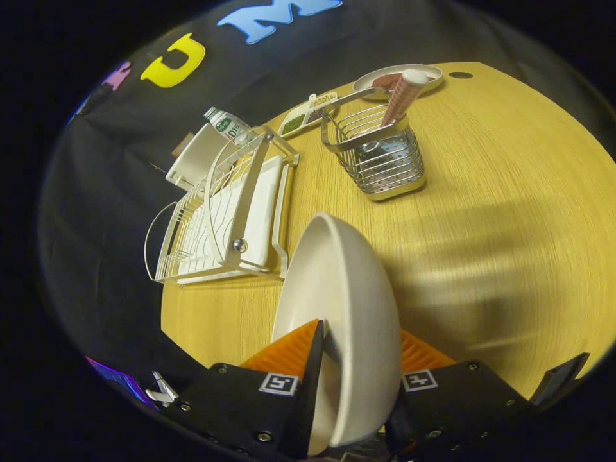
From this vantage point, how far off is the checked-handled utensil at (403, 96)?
About 86 mm.
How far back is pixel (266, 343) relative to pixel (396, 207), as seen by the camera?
About 32 mm.
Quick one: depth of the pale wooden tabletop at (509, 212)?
About 117 mm.
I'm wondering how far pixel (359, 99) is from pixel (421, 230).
About 376 mm.
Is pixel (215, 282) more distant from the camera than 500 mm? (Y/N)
N.
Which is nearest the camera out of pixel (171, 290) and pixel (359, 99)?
Pixel (359, 99).
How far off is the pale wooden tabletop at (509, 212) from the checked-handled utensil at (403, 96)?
About 141 mm.
